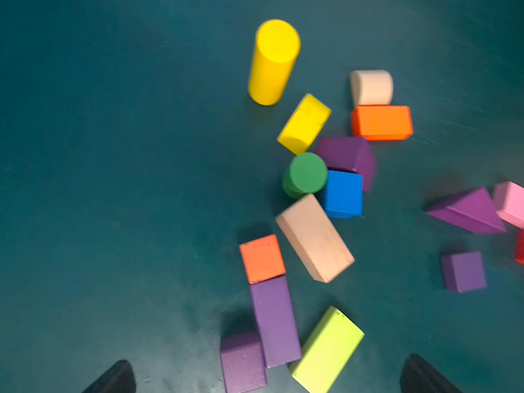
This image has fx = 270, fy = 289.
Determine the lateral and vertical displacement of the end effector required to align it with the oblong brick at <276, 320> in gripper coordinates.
Right by 0.3 inches, then down by 2.9 inches.
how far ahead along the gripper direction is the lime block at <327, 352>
About 3.1 inches.
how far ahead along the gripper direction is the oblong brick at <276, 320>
About 3.4 inches.
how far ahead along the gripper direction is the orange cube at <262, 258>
About 4.3 inches.
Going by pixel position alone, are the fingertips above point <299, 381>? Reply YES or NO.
YES.
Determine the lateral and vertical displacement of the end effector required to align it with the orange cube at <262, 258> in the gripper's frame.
Left by 0.1 inches, then down by 1.5 inches.
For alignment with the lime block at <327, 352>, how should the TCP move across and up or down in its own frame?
Right by 1.9 inches, then down by 3.8 inches.
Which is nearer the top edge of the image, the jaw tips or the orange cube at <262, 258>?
The orange cube at <262, 258>.
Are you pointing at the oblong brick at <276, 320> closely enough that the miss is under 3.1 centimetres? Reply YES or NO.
NO.
